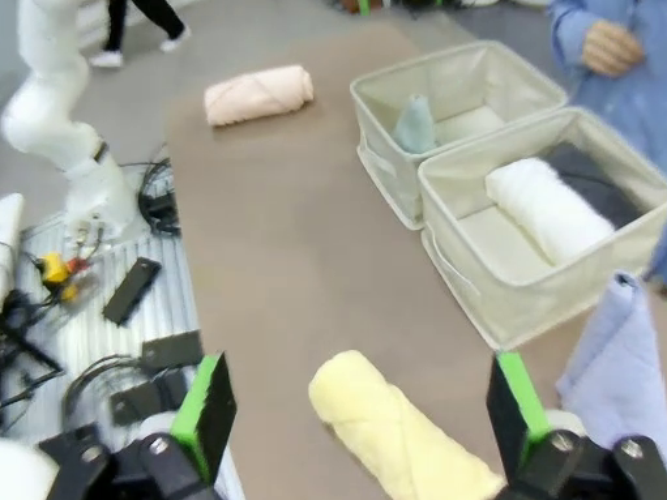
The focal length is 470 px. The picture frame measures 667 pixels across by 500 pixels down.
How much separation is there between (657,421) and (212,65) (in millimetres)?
3001

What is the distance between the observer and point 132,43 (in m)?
3.371

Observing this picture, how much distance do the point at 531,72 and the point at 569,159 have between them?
6.62 inches

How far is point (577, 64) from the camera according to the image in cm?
65.7

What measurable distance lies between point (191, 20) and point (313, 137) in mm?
3248

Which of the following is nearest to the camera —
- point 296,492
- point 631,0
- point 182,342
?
point 296,492

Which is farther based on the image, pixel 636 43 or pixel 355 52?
pixel 355 52

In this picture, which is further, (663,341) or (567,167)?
(567,167)

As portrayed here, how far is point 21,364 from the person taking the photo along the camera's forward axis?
31.99 inches

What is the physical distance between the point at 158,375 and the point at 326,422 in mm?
364

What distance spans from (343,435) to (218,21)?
3524 millimetres

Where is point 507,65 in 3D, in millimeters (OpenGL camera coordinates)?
(294, 313, -728)

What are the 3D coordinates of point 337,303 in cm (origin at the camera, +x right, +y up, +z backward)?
(0.5, -7.2, -63.7)

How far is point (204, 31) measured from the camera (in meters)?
3.198

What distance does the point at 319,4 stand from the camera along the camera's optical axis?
3163 millimetres

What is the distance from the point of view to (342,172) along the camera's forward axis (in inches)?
31.13

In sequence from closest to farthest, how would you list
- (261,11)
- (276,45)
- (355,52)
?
(355,52)
(276,45)
(261,11)

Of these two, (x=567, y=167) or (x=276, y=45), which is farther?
(x=276, y=45)

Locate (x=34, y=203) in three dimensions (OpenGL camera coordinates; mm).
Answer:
(-1789, 265, -2437)

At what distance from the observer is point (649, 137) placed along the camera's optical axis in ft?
1.955

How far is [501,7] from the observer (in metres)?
2.895

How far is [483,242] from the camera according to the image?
652mm

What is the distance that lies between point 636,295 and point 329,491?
1.245ft
